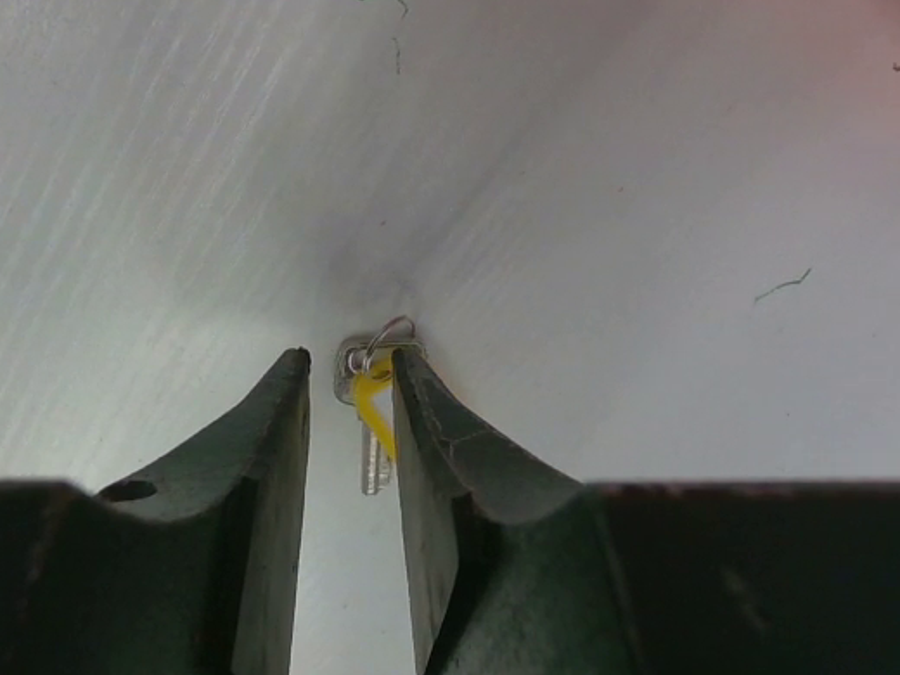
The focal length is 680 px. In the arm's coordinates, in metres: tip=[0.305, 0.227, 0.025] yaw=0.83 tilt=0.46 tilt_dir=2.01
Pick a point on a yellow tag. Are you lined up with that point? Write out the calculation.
Yellow tag: at (371, 417)
Going straight down, the gripper lands at: (339, 324)
Gap right in the picture: about 0.008 m
Gap up in the picture: about -0.028 m
Picture right, in the arm's axes = (cos(yaw), sin(yaw)) = (cos(0.83), sin(0.83)) = (0.675, 0.738)
Picture up, in the arm's axes = (-sin(yaw), cos(yaw)) = (-0.738, 0.675)
Move = gap right * picture right + gap up * picture up = 0.008 * (0.675, 0.738) + (-0.028) * (-0.738, 0.675) = (0.026, -0.013) m
Goal = tip + move = (0.305, 0.227) + (0.026, -0.013) = (0.331, 0.214) m
Length of the move = sqrt(0.026^2 + (-0.013)^2) = 0.029 m
Lined up (within 0.02 m)? 0.029 >= 0.02, so no
